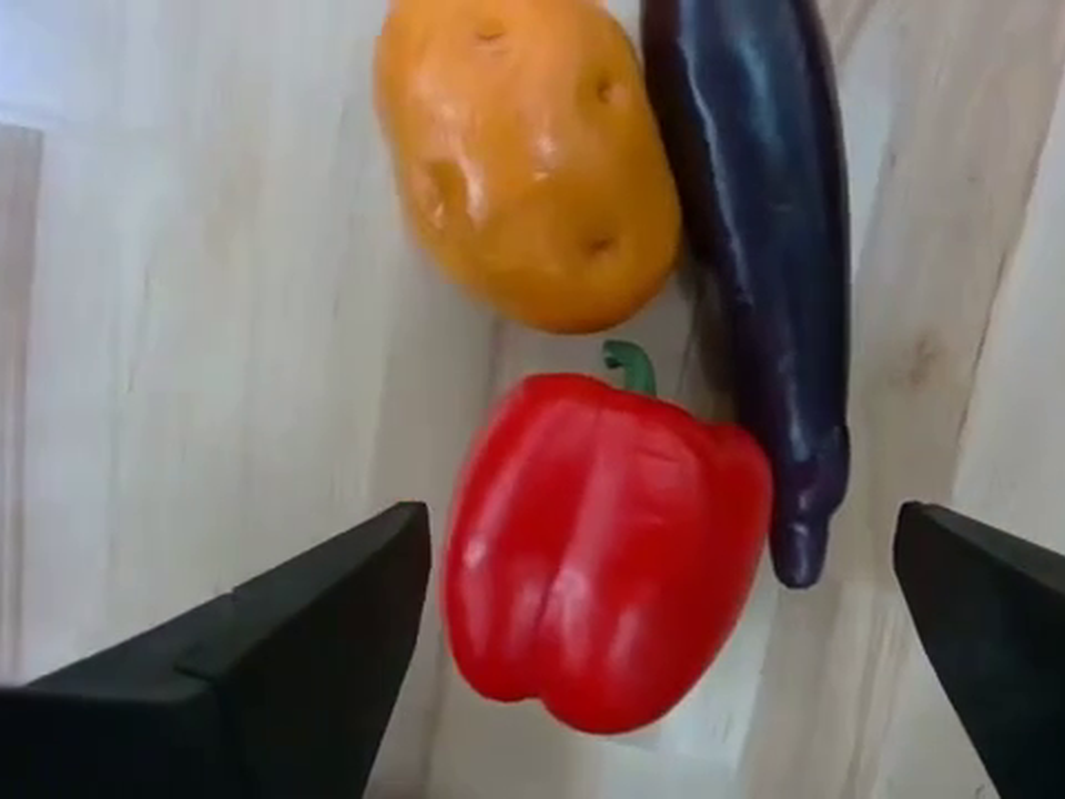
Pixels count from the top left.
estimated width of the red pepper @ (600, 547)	6.3 cm
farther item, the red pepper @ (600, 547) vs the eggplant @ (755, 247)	The eggplant
